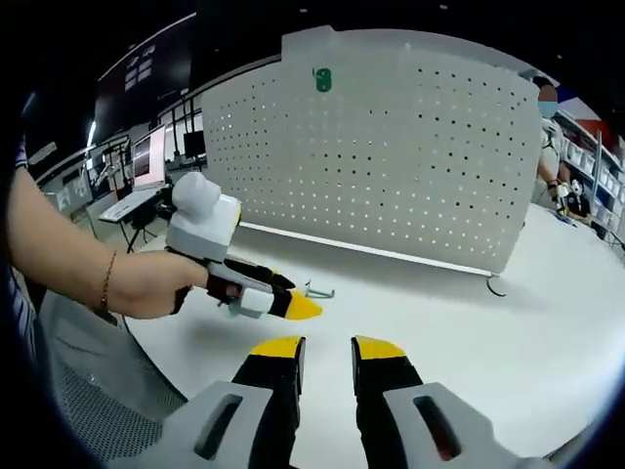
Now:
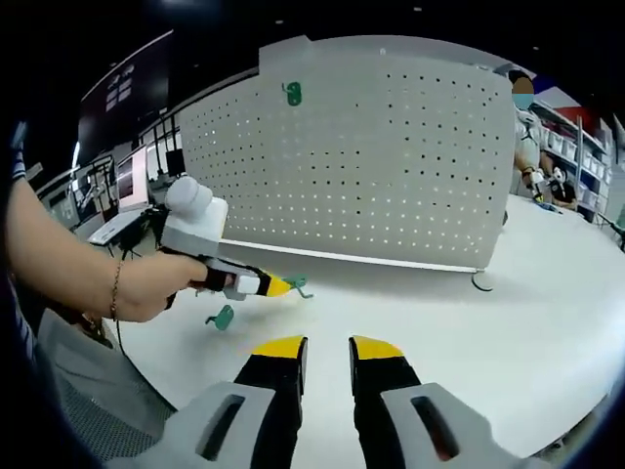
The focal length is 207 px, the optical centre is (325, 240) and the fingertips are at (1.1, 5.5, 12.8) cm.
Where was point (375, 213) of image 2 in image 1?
[398, 207]
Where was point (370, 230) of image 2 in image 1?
[392, 223]
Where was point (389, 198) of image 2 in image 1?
[413, 193]
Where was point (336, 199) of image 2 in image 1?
[360, 190]
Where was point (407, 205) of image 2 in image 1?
[431, 202]
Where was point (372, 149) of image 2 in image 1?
[399, 143]
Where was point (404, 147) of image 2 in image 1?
[433, 143]
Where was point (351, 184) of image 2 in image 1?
[375, 175]
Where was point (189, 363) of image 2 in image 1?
[192, 354]
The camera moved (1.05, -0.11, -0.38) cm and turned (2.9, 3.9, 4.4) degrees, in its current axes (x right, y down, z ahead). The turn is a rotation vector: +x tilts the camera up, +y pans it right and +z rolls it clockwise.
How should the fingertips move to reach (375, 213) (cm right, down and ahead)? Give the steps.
In image 1: (398, 207)
Lens distortion: small
Corrected for the turn = (398, 207) rotated by (-2.9, -3.9, -4.4) degrees = (380, 213)
Shift in x = 380 - 375 = 5 px, too small to triangulate
Estimated depth ≈ 34.4 cm
Right of the camera ≈ 8.6 cm
Down from the camera ≈ -4.5 cm
Offset = (right, down, depth) - fingertips = (8.6, -4.5, 34.4) - (1.1, 5.5, 12.8) = (7.5, -10.0, 21.6) cm
Between the fingers? no
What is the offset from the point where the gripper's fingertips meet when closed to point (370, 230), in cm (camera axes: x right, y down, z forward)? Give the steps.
In image 1: (392, 223)
Lens distortion: small
Corrected for the turn = (392, 223) rotated by (-2.9, -3.9, -4.4) degrees = (375, 229)
Shift in x = 375 - 370 = 5 px, too small to triangulate
Estimated depth ≈ 36.1 cm
Right of the camera ≈ 8.1 cm
Down from the camera ≈ -1.8 cm
Offset = (right, down, depth) - fingertips = (8.1, -1.8, 36.1) - (1.1, 5.5, 12.8) = (7.0, -7.3, 23.3) cm
Between the fingers? no
